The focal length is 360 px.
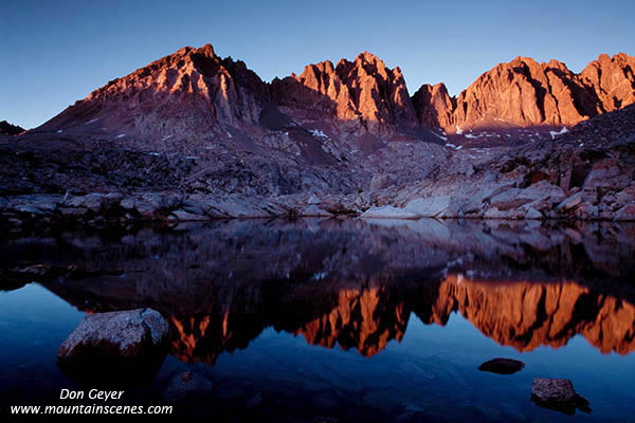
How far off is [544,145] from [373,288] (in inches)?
2345

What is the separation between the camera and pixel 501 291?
11156mm

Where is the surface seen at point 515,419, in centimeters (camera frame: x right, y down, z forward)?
(260, 273, 468)

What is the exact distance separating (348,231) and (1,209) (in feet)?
127

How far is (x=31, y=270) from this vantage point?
14578 mm

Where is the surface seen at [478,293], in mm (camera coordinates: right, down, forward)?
(4969, 2525, 11000)

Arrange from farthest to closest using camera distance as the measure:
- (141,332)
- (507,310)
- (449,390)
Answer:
(507,310), (141,332), (449,390)

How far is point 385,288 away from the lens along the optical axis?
11.8 meters

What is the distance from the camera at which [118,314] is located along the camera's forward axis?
274 inches

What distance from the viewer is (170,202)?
174ft

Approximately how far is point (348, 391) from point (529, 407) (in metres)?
2.51

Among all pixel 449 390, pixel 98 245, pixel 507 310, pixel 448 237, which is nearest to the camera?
pixel 449 390

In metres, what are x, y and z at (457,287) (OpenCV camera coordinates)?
(4.65, 2.51, 11.84)

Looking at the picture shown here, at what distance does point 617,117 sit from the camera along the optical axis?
5688 cm

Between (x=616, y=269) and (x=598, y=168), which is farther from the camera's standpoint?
(x=598, y=168)

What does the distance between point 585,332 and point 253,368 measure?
7.12m

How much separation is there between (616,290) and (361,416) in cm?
1058

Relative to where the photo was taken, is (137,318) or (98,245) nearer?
(137,318)

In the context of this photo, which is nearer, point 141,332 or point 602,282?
point 141,332

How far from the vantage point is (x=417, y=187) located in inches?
2717

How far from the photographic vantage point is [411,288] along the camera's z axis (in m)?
11.8

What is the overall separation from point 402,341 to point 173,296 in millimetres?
6825

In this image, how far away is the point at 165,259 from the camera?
17.6m
